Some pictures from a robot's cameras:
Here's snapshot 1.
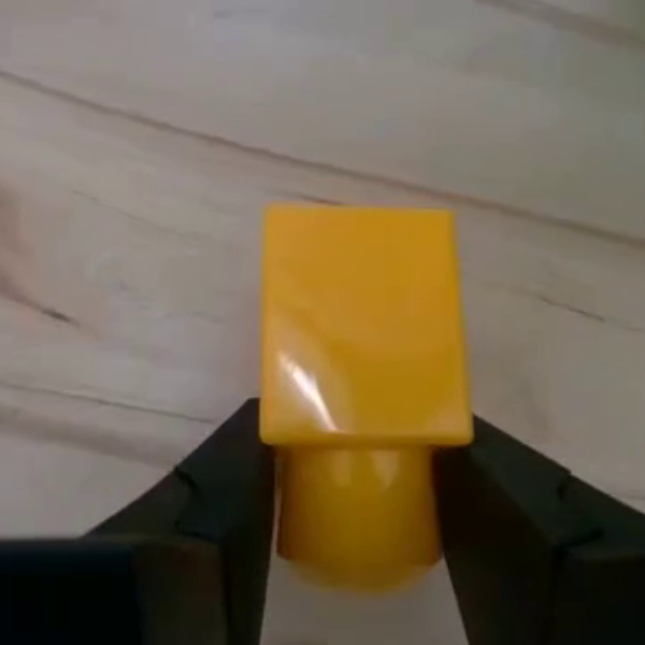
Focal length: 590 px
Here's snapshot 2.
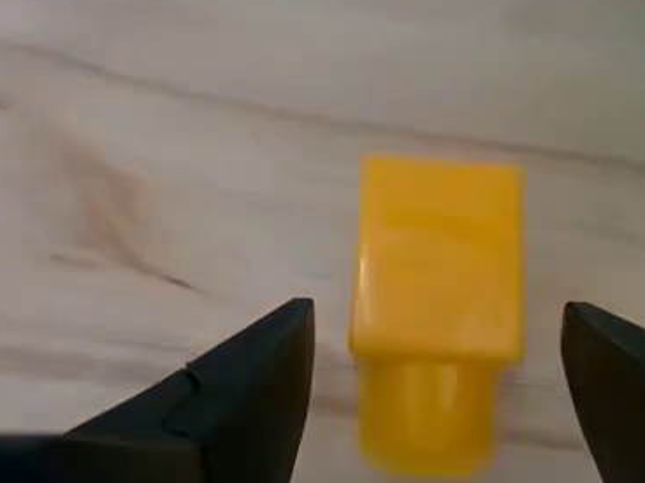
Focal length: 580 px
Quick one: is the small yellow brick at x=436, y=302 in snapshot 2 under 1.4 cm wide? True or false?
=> false
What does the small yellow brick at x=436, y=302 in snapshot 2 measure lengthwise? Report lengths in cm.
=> 6.1
